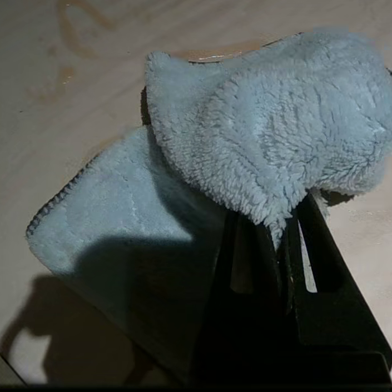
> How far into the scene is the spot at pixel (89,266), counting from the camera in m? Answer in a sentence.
The spot at pixel (89,266) has a depth from the camera of 0.157 m.
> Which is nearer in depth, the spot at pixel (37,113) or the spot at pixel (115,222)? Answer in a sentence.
When the spot at pixel (37,113) and the spot at pixel (115,222) are compared by distance to the camera, the closer is the spot at pixel (115,222).
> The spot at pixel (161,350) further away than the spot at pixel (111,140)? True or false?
False
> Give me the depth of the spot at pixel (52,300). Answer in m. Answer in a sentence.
Measured from the camera, the spot at pixel (52,300) is 0.172 m away.
